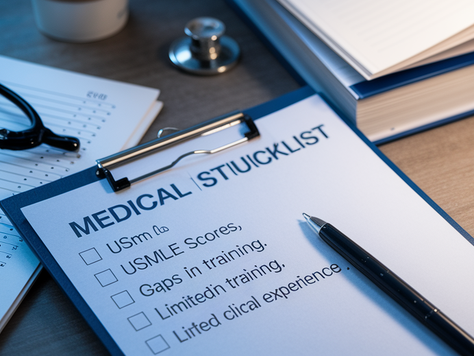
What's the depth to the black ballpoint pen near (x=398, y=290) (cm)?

63.9cm.

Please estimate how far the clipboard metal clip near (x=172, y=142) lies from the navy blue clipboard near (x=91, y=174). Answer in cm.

5.3cm.

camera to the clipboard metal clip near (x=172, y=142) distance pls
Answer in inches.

28.7in.

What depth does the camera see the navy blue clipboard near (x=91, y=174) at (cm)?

70.9cm.

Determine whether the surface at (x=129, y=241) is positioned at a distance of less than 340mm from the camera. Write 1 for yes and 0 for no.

0

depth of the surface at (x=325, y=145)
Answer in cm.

73.5cm.

